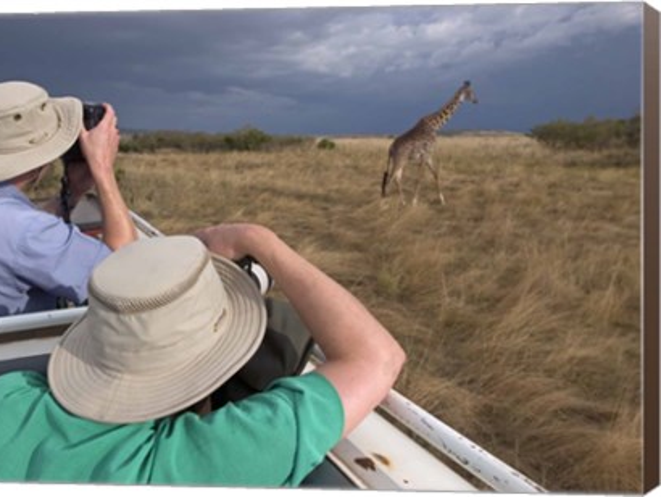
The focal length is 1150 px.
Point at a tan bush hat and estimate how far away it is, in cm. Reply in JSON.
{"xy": [157, 333], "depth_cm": 171.7}
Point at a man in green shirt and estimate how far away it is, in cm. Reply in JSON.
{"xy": [178, 370], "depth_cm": 175.4}
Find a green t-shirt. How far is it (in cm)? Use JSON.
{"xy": [149, 446], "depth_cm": 168.6}
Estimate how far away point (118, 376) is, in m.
1.758
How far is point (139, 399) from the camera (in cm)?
172.1
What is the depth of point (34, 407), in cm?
175.0
